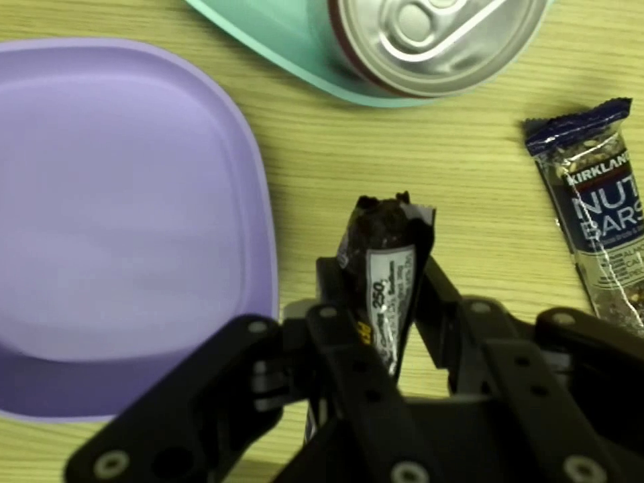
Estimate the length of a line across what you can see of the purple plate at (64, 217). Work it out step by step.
Physical size: about 17.7 cm
Edges: (42, 40), (88, 418)
Apparent size = sqrt((88 - 42)^2 + (418 - 40)^2) = 381 px
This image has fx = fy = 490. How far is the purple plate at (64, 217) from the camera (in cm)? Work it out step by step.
Depth = focal length * physical size / apparent size = 490 * 17.7 / 381 = 22.8 cm
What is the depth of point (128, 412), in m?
0.093
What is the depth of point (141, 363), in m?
0.272
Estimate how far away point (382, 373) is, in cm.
9.7
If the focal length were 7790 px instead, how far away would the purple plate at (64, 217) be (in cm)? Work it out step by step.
Depth = focal length * physical size / apparent size = 7790 * 17.7 / 381 = 361.9 cm
